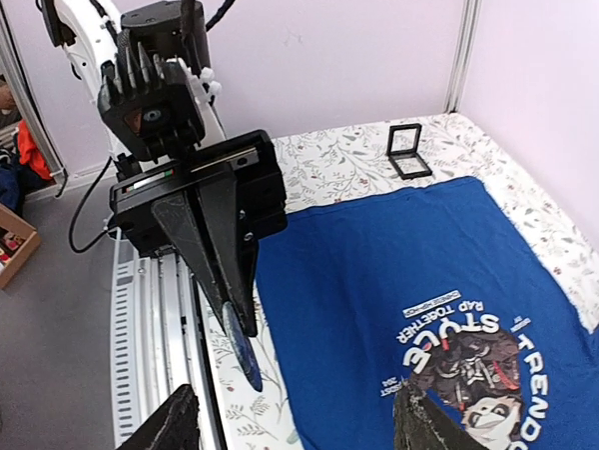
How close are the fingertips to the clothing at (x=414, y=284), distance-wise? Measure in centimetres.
about 41.0 centimetres
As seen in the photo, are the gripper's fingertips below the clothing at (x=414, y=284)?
yes
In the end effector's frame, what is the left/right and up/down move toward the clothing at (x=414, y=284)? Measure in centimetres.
right: 17.8 centimetres, down: 18.7 centimetres
